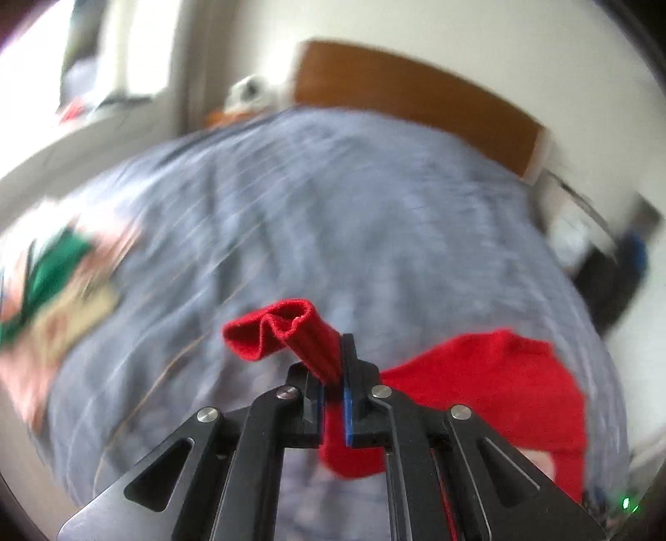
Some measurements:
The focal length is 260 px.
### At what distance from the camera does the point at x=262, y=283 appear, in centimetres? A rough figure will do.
34 centimetres

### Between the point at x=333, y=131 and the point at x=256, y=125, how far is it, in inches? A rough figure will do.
14 inches

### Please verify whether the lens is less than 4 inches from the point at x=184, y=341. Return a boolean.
False

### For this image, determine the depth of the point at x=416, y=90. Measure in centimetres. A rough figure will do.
123 centimetres

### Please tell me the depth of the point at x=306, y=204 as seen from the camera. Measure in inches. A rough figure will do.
20 inches

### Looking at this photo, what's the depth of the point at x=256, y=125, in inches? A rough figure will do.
36 inches

